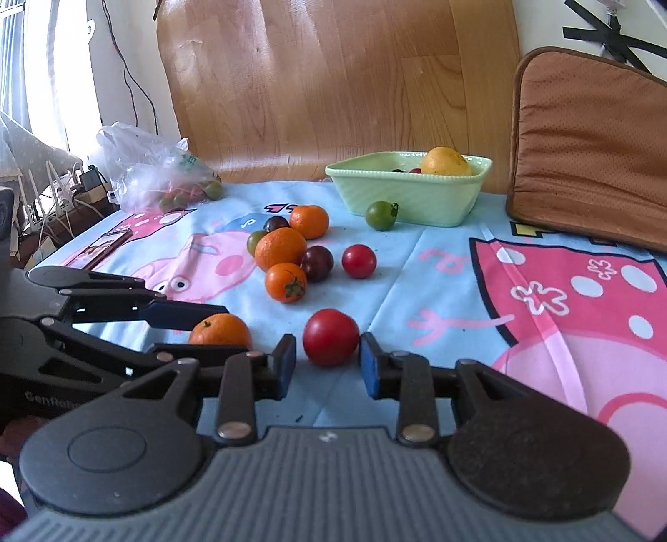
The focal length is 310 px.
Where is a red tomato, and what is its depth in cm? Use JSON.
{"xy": [330, 337], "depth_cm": 13.8}
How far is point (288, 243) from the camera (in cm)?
23.3
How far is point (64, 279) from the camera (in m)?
0.143
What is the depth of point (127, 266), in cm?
31.3
